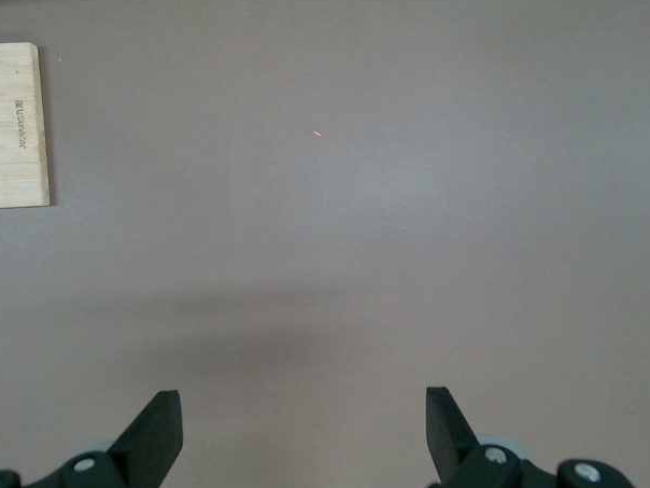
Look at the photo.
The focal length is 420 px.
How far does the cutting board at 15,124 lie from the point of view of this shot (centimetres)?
That's 62.9 cm.

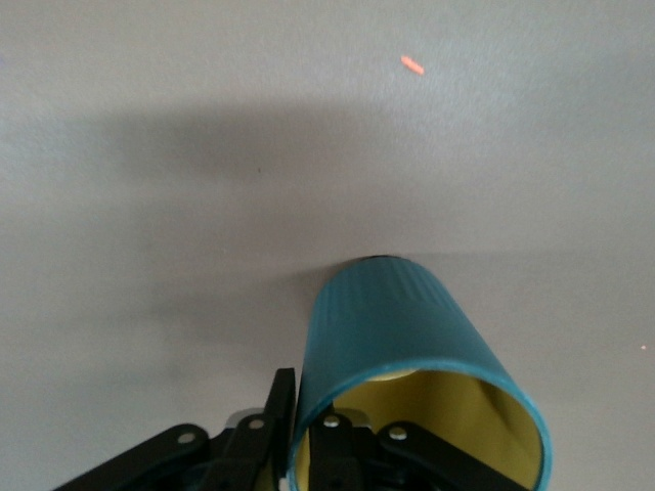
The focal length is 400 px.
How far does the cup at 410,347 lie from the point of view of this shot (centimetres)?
That's 12.8 cm.

